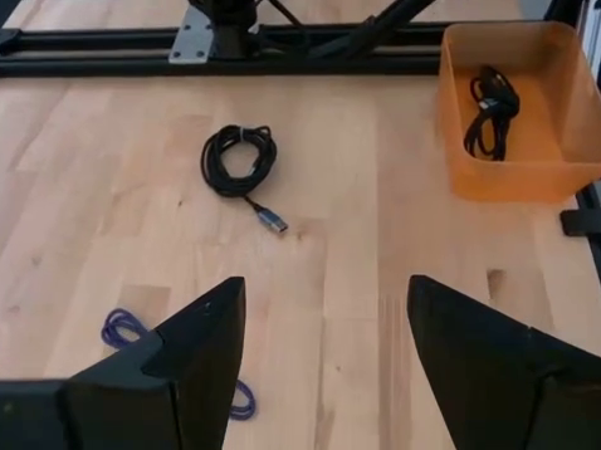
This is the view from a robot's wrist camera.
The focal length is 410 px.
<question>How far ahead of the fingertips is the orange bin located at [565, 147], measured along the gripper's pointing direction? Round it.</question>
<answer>0.31 metres along the approach axis.</answer>
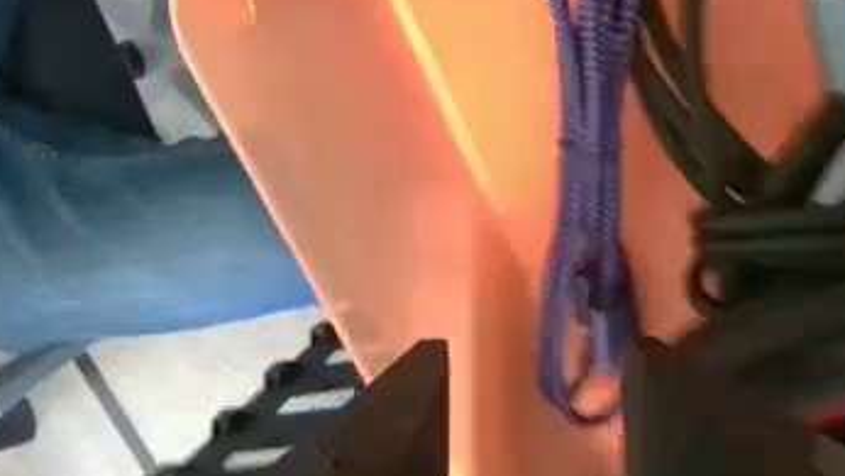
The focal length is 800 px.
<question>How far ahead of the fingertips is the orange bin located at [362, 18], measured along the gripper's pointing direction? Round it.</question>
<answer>0.10 metres along the approach axis.</answer>
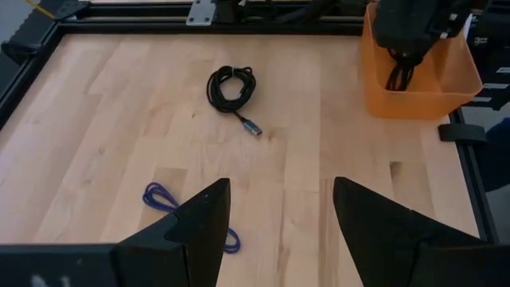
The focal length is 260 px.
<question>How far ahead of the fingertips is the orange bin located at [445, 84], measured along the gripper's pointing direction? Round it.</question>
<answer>0.30 metres along the approach axis.</answer>
